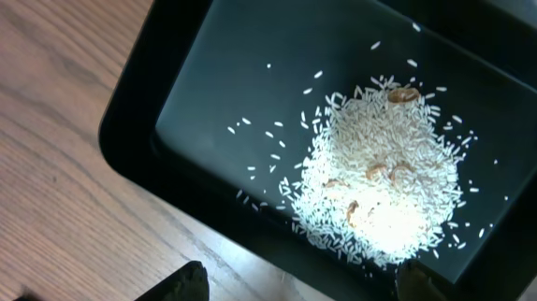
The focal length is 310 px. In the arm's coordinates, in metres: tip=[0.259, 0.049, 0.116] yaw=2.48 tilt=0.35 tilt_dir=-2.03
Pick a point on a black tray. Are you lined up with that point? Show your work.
Black tray: at (186, 160)
Spot straight below the gripper: (311, 196)
Error right in the picture ~ -0.093 m
Error up in the picture ~ 0.025 m
Picture right, in the arm's axes = (cos(yaw), sin(yaw)) = (cos(2.48), sin(2.48)) = (-0.789, 0.614)
Picture up, in the arm's axes = (-sin(yaw), cos(yaw)) = (-0.614, -0.789)
Move = error right * picture right + error up * picture up = -0.093 * (-0.789, 0.614) + 0.025 * (-0.614, -0.789) = (0.058, -0.077) m
Goal = tip + move = (0.259, 0.049) + (0.058, -0.077) = (0.317, -0.028) m
Length of the move = sqrt(0.058**2 + (-0.077)**2) = 0.096 m
Lined up (within 0.02 m)? 0.096 >= 0.02, so no
